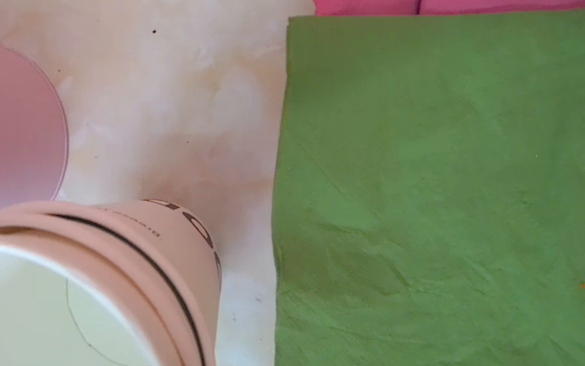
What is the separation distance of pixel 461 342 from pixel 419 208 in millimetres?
49

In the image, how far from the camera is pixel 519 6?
19.7 centimetres

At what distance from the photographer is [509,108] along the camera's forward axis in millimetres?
196

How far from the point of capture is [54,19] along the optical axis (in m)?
0.235

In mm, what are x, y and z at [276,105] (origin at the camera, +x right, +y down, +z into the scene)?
(-10, -37, 239)

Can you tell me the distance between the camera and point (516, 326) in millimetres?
202

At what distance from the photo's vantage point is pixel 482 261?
200mm

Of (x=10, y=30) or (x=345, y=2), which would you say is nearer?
(x=345, y=2)

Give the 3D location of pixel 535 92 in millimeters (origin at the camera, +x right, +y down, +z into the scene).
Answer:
(83, -31, 197)

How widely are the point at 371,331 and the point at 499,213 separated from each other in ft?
0.204

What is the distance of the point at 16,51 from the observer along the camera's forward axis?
23.6cm

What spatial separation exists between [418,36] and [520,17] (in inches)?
1.46

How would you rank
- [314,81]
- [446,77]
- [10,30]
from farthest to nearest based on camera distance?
[10,30], [446,77], [314,81]

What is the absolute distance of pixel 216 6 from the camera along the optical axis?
0.771 feet

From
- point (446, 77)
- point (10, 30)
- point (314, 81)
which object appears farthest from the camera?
point (10, 30)

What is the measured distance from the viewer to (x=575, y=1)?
0.198 m

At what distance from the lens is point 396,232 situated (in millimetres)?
197

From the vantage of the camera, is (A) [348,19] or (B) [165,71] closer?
(A) [348,19]

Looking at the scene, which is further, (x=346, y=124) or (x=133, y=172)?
(x=133, y=172)

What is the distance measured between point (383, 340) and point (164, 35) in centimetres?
16.6

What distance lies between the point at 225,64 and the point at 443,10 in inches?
3.91

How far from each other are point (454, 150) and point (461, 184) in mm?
12

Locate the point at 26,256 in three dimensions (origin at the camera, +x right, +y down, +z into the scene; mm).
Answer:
(-54, 14, 88)
